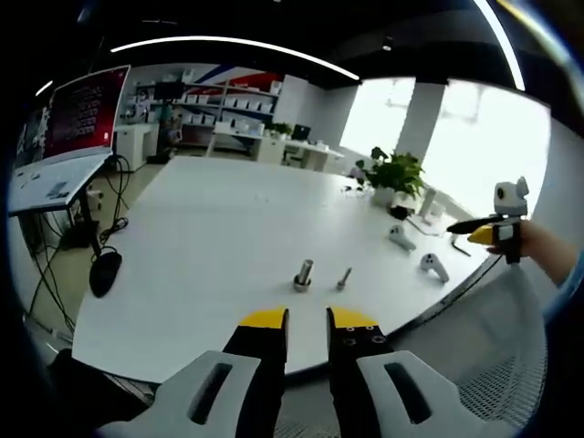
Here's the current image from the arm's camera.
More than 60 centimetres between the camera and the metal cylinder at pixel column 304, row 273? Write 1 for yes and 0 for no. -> 0
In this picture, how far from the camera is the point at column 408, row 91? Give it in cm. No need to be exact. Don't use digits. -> two hundred forty-three centimetres
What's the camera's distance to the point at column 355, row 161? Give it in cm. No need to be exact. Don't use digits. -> three hundred seventy-one centimetres
